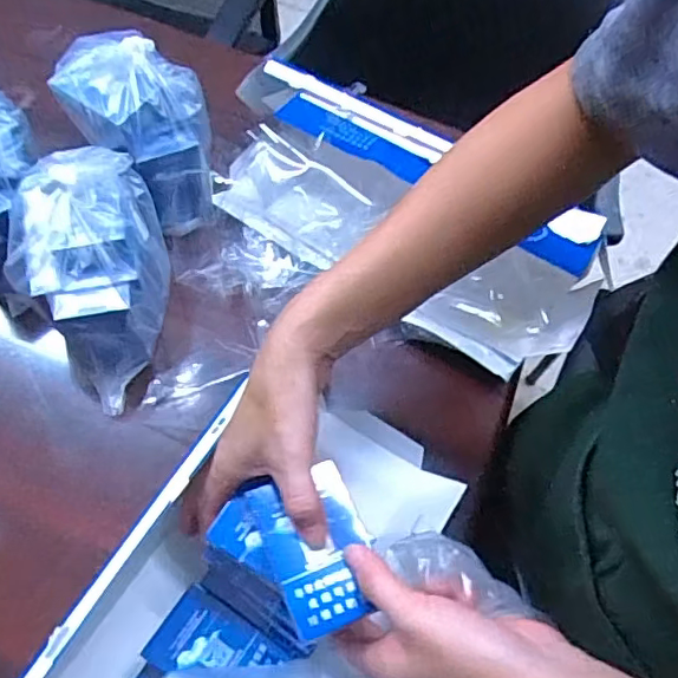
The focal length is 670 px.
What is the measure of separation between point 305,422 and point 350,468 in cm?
17.5

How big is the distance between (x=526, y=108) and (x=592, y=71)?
47 millimetres

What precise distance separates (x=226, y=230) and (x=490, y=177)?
0.981 feet

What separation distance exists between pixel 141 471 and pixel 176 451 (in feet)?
0.102

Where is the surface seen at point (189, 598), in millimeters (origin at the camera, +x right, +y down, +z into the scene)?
(-101, 174, 440)

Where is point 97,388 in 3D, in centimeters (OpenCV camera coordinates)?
(-20.0, 4.1, 54.2)

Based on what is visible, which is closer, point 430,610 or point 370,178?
point 430,610

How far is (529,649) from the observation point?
30.9 centimetres

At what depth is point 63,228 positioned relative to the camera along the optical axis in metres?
0.495

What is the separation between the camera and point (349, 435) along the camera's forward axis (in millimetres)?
547

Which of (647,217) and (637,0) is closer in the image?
(637,0)

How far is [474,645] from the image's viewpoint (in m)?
0.308

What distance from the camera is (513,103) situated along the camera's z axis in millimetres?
388

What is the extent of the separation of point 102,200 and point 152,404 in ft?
0.548

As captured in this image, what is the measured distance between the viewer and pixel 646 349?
12.24 inches

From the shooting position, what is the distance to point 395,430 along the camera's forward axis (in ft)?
1.806

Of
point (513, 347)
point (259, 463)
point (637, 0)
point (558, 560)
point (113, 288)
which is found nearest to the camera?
point (637, 0)

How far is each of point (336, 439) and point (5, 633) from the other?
11.10 inches

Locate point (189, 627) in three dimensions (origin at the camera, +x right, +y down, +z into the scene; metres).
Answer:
(-0.099, 0.190, 0.431)

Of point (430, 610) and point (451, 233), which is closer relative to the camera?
point (430, 610)

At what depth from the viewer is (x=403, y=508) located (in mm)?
507

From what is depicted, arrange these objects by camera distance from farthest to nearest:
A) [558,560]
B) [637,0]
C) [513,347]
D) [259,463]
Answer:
[513,347], [558,560], [259,463], [637,0]

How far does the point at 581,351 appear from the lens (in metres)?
0.558
